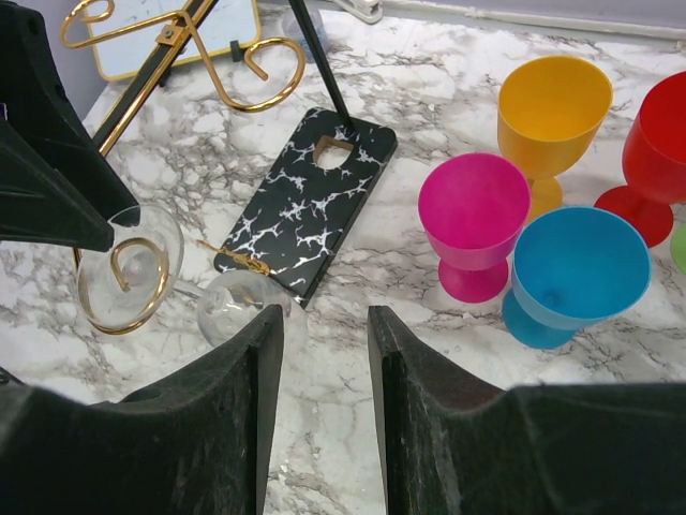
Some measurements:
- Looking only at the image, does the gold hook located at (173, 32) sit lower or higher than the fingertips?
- higher
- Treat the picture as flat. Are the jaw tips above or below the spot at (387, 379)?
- above
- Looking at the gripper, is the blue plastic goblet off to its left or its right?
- right
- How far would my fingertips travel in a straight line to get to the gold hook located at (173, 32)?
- 25.8 centimeters
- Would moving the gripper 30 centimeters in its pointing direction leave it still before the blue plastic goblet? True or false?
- false
